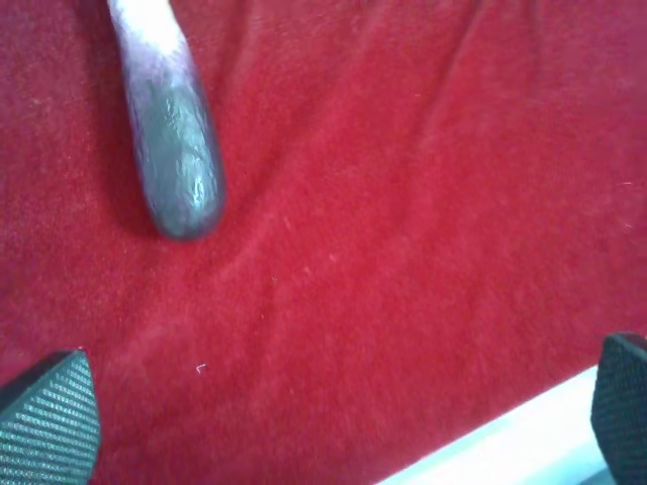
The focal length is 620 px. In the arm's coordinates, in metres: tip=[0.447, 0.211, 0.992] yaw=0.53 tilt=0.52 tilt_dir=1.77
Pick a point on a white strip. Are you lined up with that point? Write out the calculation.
White strip: pixel (505, 445)
Where the gripper would land: (255, 324)
Gap right in the picture ≈ 0.155 m
Gap up in the picture ≈ -0.080 m
Picture right, in the arm's axes = (cos(yaw), sin(yaw)) = (cos(0.53), sin(0.53)) = (0.863, 0.506)
Picture up, in the arm's axes = (-sin(yaw), cos(yaw)) = (-0.506, 0.863)
Move = gap right × picture right + gap up × picture up = 0.155 × (0.863, 0.506) + (-0.080) × (-0.506, 0.863) = (0.174, 0.009) m
New position = tip + move = (0.447, 0.211) + (0.174, 0.009) = (0.621, 0.220) m
Distance to move = √(0.174² + 0.009²) = 0.174 m
Lined up (within 0.02 m)? 0.174 ≥ 0.02, so no
